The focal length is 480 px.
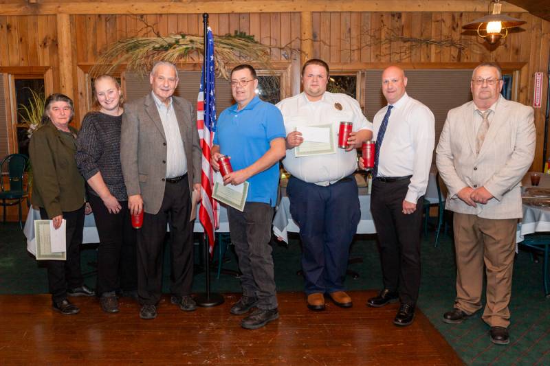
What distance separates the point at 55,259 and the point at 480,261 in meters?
2.89

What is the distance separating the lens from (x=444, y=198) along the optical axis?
223 inches

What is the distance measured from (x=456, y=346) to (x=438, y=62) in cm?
500

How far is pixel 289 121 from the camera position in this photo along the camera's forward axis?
3.29 meters

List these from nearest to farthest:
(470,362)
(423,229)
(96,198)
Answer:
(470,362) < (96,198) < (423,229)

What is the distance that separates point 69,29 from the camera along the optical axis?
686 centimetres

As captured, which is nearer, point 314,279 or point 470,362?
point 470,362

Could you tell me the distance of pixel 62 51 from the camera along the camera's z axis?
6848 mm

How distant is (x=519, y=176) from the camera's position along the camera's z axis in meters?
2.92

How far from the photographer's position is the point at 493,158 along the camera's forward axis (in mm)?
2963

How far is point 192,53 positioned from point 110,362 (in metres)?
5.08

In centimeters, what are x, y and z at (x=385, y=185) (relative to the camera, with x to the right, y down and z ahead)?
(73, 2, 320)

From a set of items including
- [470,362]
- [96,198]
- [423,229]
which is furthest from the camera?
[423,229]

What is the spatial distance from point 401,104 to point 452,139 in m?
0.40

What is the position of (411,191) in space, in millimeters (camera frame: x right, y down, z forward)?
(859, 56, 3037)

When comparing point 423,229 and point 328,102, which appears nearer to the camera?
point 328,102

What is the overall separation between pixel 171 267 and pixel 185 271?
11 cm

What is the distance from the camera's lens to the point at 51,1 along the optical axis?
6.87 metres

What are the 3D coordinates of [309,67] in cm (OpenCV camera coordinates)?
(23, -77, 320)

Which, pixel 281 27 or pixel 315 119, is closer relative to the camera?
pixel 315 119

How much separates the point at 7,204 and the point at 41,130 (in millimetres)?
4049

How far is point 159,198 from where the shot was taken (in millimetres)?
3145

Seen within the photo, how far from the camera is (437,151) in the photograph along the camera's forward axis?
324cm
